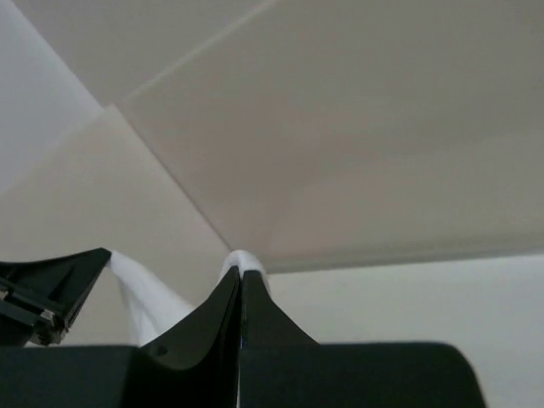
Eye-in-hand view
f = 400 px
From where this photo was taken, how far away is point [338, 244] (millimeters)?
907
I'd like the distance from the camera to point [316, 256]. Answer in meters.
0.975
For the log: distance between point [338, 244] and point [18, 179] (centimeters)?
67.1
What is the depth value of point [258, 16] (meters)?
0.624
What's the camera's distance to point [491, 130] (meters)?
0.588
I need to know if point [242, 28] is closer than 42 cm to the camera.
no
